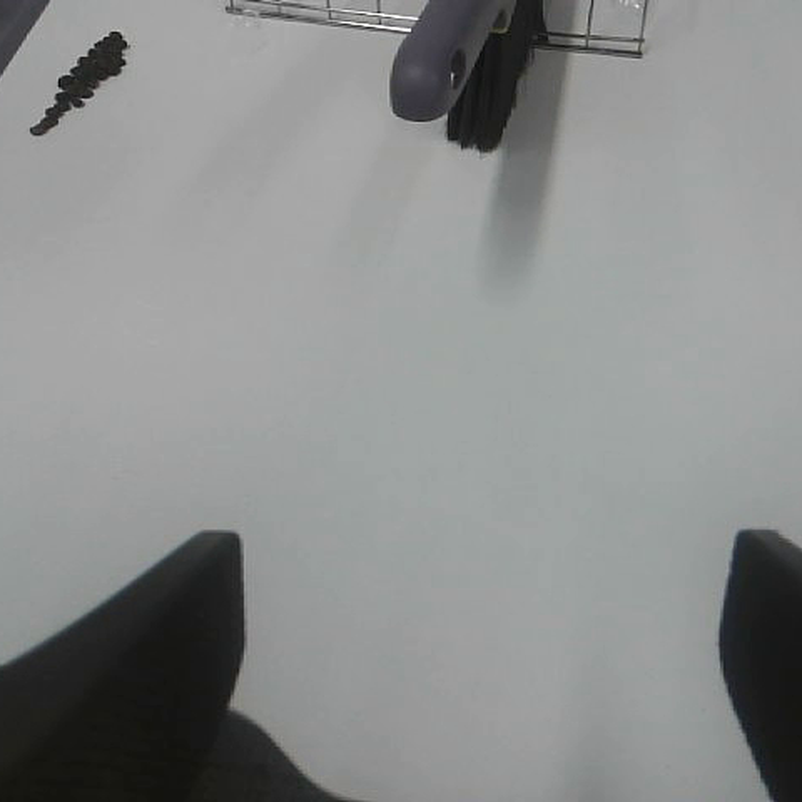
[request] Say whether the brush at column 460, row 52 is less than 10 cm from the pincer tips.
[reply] nope
